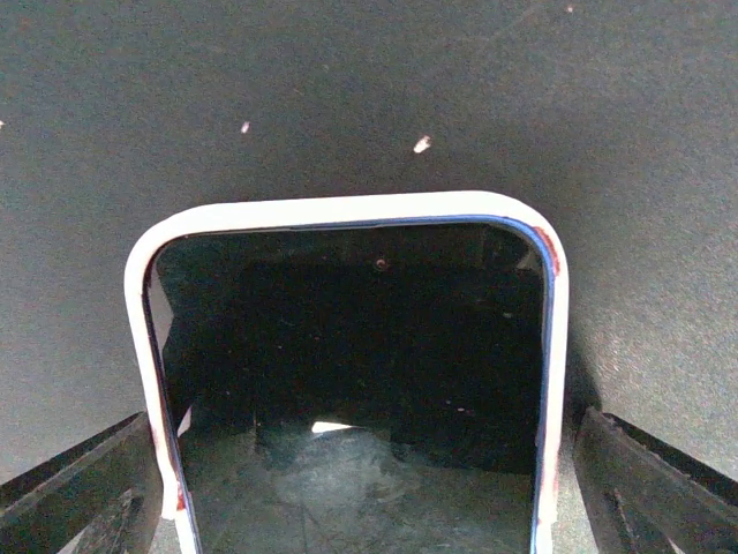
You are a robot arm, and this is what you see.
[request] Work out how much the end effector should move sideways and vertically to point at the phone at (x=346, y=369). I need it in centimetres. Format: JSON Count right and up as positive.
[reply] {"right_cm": -0.5, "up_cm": 1.8}
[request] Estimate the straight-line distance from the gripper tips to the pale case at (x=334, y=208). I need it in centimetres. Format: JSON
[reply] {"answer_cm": 4.8}
